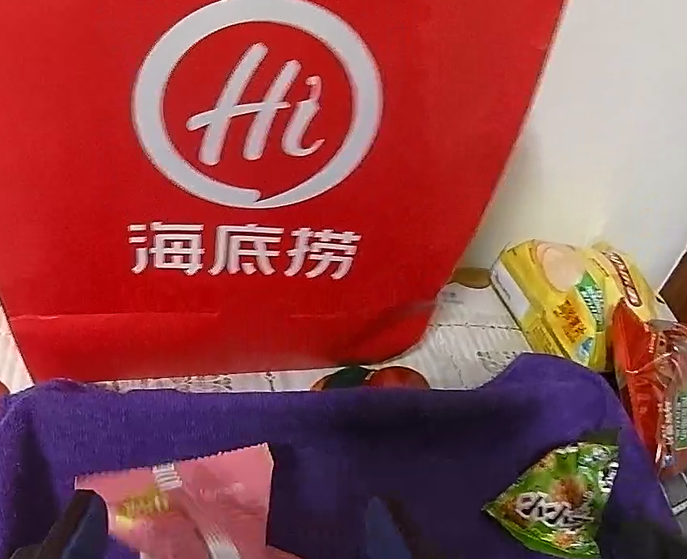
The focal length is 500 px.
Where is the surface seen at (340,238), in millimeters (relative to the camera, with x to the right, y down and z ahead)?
(-1, -17, 213)

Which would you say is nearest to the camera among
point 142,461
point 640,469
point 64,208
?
point 64,208

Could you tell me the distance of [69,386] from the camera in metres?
0.20

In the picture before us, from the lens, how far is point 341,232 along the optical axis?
0.21 m

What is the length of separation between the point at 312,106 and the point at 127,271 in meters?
0.10

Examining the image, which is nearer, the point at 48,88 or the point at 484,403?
the point at 48,88

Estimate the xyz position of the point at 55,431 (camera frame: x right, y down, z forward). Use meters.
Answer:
(-0.123, 0.063, 0.179)

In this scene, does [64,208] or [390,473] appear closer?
[64,208]

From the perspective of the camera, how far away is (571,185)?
0.41 m

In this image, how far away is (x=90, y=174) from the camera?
0.531ft

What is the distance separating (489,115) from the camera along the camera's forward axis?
0.19 meters

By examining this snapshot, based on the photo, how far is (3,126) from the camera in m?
0.14

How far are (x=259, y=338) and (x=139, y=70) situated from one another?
0.14 metres

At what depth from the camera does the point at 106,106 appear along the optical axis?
0.14 meters

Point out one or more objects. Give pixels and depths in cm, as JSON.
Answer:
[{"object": "pink snack packet", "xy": [204, 555], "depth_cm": 13.4}, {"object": "red paper bag", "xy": [245, 94], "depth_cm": 15.7}]

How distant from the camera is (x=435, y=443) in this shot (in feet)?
0.80

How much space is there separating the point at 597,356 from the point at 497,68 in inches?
8.74

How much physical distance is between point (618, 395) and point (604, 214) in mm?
210
